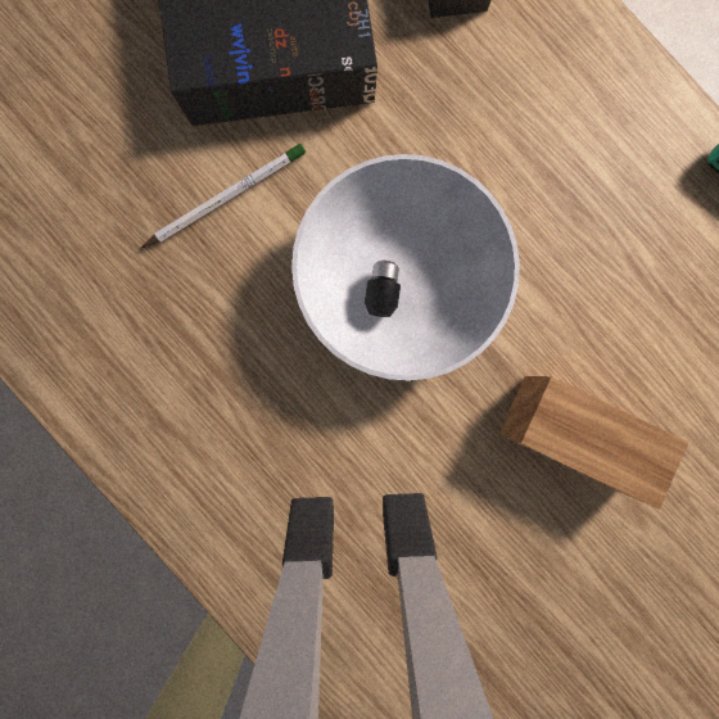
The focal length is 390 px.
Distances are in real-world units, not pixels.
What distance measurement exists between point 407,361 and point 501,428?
85mm

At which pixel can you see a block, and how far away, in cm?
(593,438), 23.6 cm

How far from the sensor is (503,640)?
0.874 ft

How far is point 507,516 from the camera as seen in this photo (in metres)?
0.270

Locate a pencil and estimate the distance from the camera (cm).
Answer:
[226, 194], 26.7 cm

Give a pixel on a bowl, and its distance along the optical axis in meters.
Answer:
(433, 257), 0.271 meters

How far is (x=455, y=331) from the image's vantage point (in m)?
0.258

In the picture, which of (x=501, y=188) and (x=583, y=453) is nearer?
(x=583, y=453)

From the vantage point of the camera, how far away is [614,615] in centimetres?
26.9

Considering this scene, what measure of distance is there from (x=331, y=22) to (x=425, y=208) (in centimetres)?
12.9

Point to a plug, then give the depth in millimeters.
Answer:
(383, 289), 247 millimeters

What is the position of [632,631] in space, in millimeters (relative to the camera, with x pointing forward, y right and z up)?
(269, 190, -189)

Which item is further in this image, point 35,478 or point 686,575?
point 35,478

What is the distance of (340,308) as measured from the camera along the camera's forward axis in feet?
0.862

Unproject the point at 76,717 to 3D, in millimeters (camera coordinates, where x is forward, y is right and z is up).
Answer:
(957, -701, -886)

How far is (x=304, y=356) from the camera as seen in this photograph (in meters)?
0.271

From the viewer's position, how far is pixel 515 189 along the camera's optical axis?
0.279 metres

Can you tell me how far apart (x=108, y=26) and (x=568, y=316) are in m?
0.389

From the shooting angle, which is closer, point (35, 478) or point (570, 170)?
point (570, 170)

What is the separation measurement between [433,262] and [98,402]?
0.252 m

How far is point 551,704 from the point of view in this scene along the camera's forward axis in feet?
0.871
